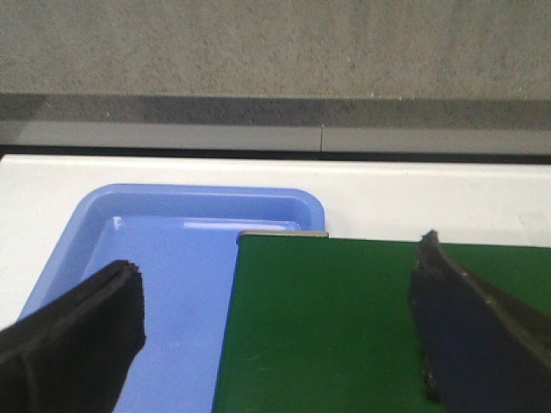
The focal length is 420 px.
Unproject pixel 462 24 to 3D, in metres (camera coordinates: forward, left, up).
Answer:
(0.513, -0.225, 0.197)

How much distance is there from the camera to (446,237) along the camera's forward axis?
0.455m

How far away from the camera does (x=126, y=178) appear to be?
1.745 feet

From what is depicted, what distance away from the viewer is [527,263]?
1.136 ft

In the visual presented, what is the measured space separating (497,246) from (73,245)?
0.394m

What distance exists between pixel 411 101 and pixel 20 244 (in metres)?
0.455

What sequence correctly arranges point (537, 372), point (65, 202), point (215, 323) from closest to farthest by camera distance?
point (537, 372), point (215, 323), point (65, 202)

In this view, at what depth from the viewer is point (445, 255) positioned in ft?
0.335

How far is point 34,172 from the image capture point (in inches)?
21.43

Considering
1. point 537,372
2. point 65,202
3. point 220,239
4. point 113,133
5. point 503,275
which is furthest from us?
point 113,133

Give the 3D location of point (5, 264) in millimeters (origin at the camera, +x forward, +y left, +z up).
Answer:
(444, 282, -80)

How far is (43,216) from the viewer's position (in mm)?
490

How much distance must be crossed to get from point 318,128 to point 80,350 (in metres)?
0.450

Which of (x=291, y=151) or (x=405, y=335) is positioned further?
(x=291, y=151)

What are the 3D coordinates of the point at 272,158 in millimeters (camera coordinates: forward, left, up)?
(558, 5, 38)

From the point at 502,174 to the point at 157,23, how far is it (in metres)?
0.468

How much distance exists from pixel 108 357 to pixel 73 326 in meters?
0.015

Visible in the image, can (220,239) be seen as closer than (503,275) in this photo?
No

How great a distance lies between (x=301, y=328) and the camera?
12.31 inches

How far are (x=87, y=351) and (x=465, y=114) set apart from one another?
1.581ft

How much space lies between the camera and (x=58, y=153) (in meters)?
0.574

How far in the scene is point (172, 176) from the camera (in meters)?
0.531

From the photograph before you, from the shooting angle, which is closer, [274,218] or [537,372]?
[537,372]
